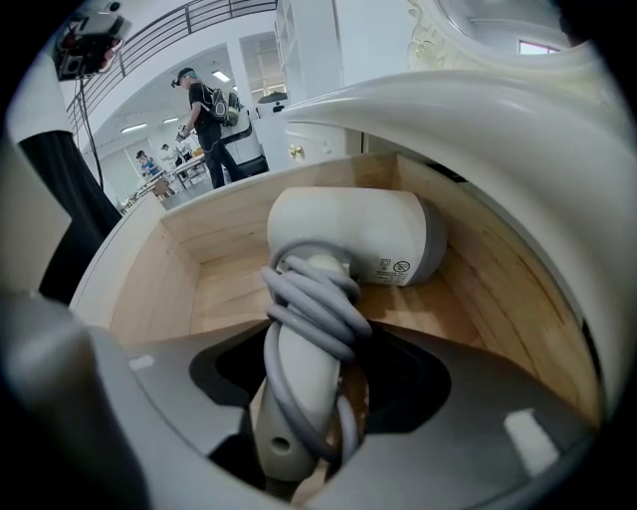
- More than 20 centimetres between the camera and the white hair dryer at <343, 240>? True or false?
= False.
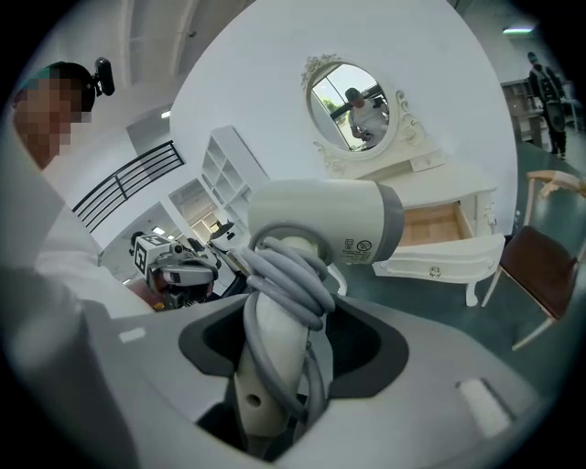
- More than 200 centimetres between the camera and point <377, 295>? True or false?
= False.
